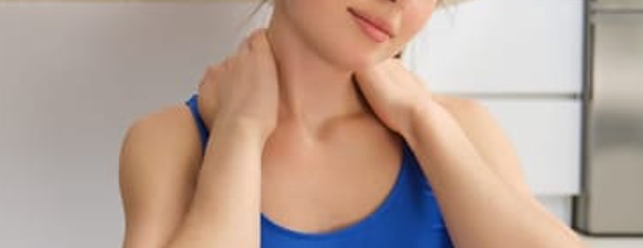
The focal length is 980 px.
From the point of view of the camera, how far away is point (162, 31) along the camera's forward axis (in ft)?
4.63

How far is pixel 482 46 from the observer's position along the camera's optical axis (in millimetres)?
3563

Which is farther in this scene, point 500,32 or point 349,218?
point 500,32

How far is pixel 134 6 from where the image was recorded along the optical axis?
55.4 inches

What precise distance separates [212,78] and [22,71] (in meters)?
0.53

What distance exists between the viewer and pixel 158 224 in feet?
2.86

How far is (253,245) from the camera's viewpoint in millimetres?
837

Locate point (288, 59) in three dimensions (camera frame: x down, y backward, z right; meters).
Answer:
(-0.06, -0.96, -0.03)

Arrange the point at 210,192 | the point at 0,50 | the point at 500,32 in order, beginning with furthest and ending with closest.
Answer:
the point at 500,32, the point at 0,50, the point at 210,192

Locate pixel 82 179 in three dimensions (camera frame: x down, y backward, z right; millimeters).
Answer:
(83, -1430, -354)

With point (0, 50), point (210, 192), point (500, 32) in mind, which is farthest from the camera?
point (500, 32)

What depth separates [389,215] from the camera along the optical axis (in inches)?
36.7

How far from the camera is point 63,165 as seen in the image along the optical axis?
142 centimetres

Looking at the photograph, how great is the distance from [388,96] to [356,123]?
0.16 ft

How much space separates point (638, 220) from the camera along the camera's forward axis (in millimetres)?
3695

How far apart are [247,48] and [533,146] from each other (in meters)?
2.82

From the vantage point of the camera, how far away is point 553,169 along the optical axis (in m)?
3.67

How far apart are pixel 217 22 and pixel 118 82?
0.56ft

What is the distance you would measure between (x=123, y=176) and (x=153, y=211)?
0.06 m

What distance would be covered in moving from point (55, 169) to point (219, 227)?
0.68 m

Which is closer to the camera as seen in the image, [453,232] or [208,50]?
[453,232]

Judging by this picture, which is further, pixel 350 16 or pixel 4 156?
pixel 4 156

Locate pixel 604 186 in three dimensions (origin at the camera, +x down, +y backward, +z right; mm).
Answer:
(224, -3659, 1017)
